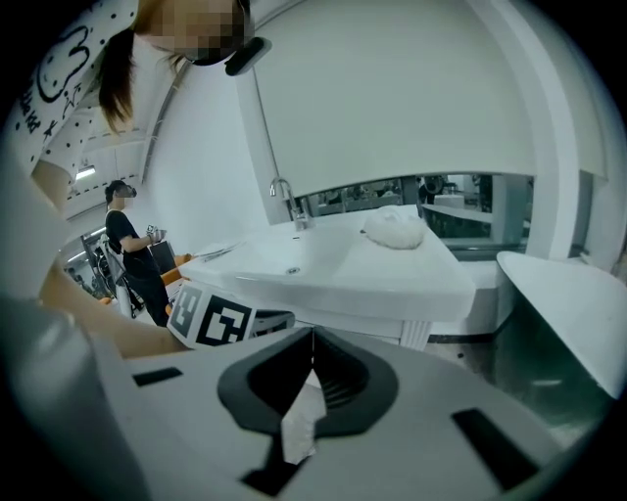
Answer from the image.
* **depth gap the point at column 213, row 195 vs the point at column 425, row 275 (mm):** 831
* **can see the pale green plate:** No
